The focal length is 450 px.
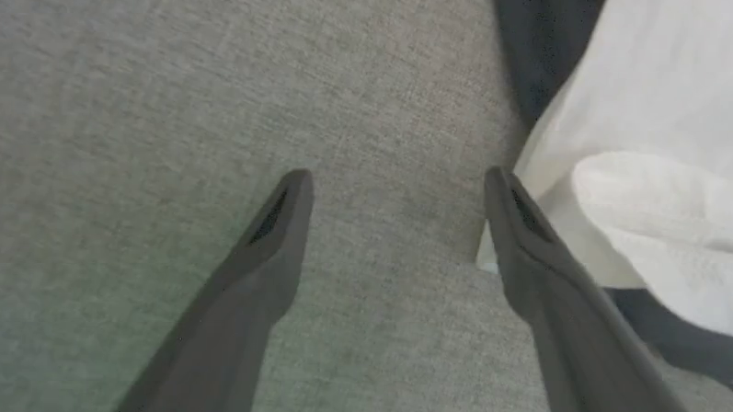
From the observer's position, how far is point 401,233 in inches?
5.01

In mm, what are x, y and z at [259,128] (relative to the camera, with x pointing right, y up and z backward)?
(-27, 20, -114)

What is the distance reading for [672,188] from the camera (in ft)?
0.467

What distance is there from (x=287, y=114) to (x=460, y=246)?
61 millimetres

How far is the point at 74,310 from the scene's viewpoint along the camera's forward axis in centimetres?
10.1

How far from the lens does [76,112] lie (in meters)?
0.101

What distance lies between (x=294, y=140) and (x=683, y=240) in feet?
0.418

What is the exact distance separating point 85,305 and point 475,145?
108 mm

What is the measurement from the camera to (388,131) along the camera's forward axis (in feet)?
0.412

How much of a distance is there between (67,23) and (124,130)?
0.090ft

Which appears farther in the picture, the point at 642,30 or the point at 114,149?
the point at 642,30

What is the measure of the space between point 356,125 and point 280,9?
0.036 meters

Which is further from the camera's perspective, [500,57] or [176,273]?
[500,57]

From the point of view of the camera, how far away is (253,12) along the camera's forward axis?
112 mm

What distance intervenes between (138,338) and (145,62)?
0.064 m

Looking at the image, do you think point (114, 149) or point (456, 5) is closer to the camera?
point (114, 149)

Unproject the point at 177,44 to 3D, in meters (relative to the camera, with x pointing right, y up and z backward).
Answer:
(-0.046, 0.039, -0.107)

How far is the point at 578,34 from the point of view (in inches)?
5.34

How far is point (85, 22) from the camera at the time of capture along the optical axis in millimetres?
101

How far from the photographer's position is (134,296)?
4.17 inches

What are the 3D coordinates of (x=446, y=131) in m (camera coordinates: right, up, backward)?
(0.024, 0.022, -0.131)
